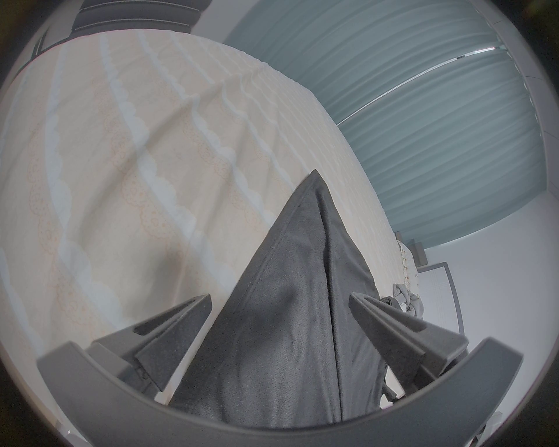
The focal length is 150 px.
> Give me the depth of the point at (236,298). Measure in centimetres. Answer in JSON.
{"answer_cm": 10.4}
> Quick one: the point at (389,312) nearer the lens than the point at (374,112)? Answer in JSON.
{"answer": true}
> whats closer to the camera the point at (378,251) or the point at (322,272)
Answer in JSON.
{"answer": "point at (322,272)"}
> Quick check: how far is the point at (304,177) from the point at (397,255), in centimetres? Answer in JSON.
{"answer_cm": 112.3}
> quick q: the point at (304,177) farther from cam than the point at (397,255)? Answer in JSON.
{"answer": false}
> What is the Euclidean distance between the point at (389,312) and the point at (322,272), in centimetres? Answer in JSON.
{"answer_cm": 12.5}
